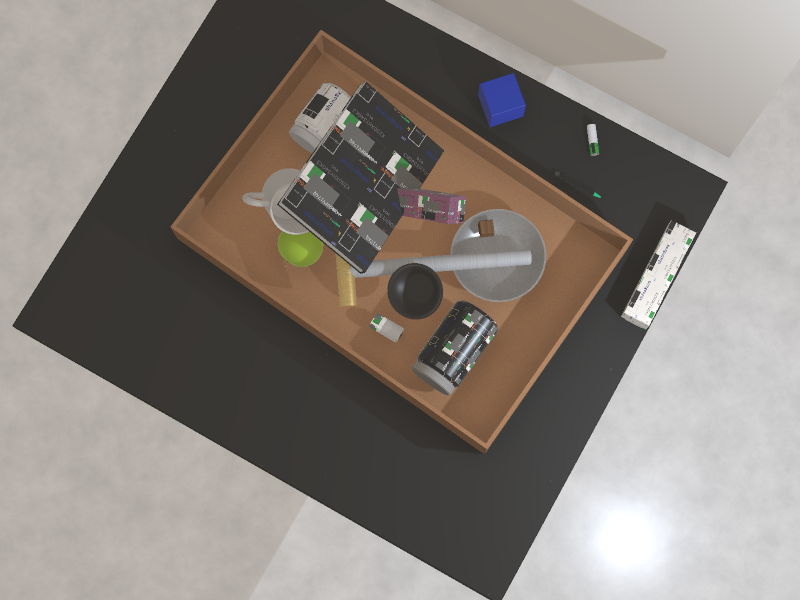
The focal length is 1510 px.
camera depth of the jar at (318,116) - 2.39m
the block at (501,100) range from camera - 2.41m
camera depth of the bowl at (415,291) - 2.35m
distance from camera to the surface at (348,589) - 2.92m
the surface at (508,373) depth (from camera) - 2.37m
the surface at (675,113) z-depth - 3.03m
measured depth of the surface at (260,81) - 2.48m
